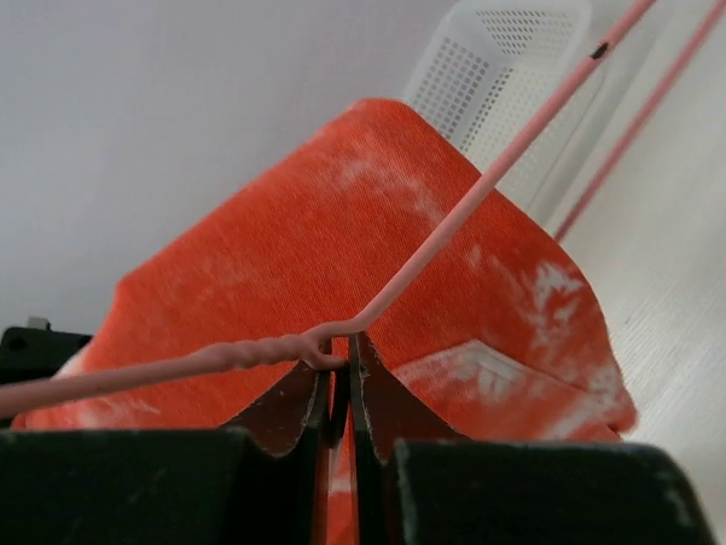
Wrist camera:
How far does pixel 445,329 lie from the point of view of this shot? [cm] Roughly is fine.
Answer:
18 centimeters
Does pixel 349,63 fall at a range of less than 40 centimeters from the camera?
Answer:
No
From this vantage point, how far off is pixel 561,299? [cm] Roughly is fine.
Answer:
18 centimeters
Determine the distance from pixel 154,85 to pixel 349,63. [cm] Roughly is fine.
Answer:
26 centimeters
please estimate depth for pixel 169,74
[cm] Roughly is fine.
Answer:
59 centimeters
